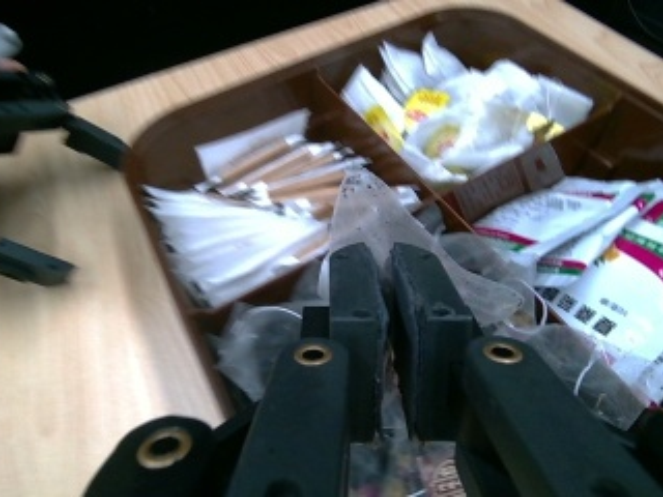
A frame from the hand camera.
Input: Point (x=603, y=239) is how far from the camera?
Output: around 195 mm
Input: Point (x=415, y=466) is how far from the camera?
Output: around 147 mm
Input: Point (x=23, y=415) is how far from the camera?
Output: around 221 mm
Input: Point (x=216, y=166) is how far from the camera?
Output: around 260 mm
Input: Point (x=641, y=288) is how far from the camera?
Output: around 187 mm
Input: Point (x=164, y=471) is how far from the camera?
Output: around 53 mm
